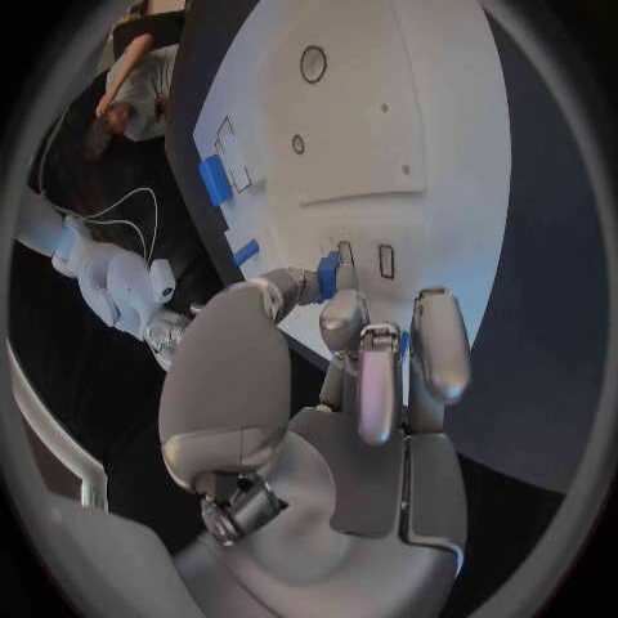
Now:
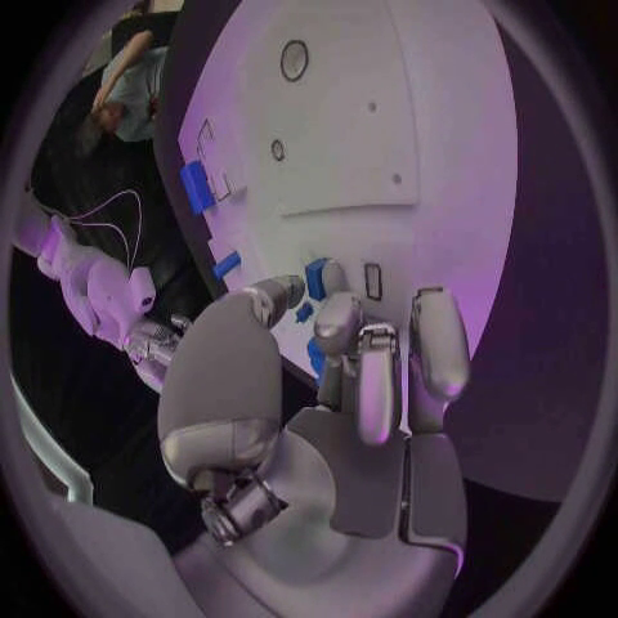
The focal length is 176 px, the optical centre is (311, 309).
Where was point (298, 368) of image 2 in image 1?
[312, 354]
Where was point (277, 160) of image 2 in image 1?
[297, 153]
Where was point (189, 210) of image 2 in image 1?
[208, 203]
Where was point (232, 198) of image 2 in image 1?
[252, 189]
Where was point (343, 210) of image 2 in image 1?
[358, 198]
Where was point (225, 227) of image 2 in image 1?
[244, 217]
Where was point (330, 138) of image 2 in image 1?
[346, 134]
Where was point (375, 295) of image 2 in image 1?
[388, 274]
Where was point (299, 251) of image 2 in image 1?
[317, 237]
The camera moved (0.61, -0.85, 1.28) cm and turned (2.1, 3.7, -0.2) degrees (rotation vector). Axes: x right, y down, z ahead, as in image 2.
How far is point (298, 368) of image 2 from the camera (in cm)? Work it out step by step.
In image 1: (312, 354)
Lens distortion: too large to triangulate
Depth by eye ≈ 35.6 cm
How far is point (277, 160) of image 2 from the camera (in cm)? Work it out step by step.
In image 1: (297, 153)
Lens distortion: too large to triangulate
Depth by eye ≈ 11.0 cm
